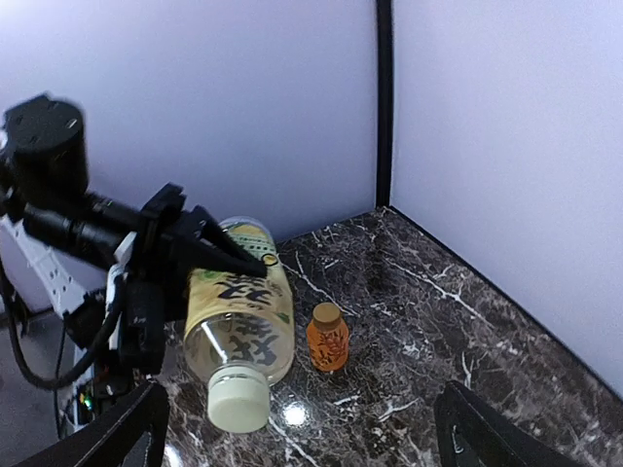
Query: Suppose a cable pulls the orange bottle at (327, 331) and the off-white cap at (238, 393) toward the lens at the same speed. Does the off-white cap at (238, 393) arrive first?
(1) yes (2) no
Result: 1
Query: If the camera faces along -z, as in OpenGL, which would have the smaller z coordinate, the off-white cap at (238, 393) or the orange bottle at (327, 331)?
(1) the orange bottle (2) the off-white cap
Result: 1
